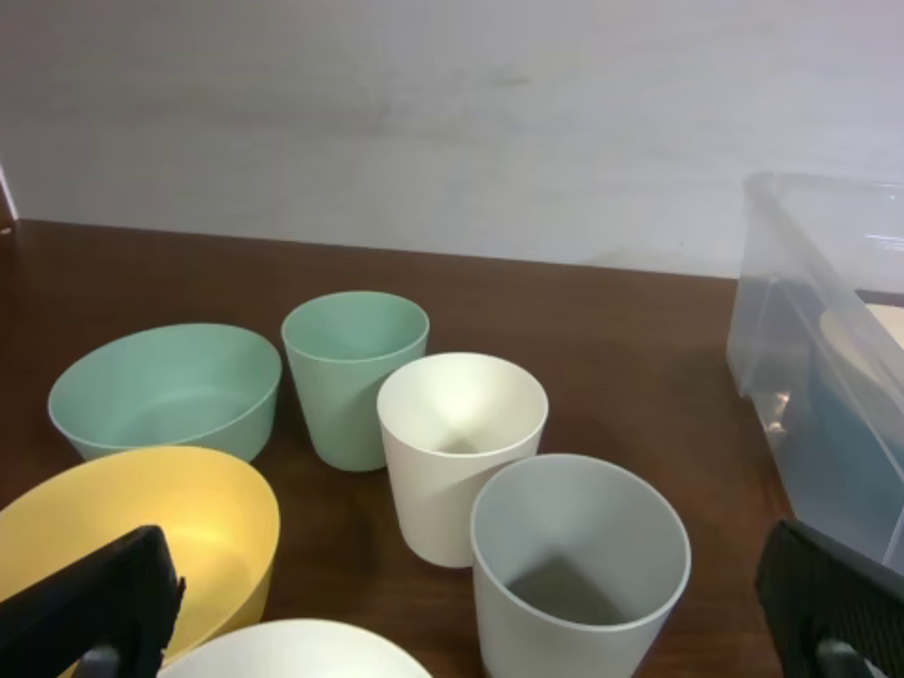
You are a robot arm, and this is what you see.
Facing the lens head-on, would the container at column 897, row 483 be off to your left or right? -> Left.
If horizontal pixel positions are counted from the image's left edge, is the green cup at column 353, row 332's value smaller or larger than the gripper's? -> Smaller.
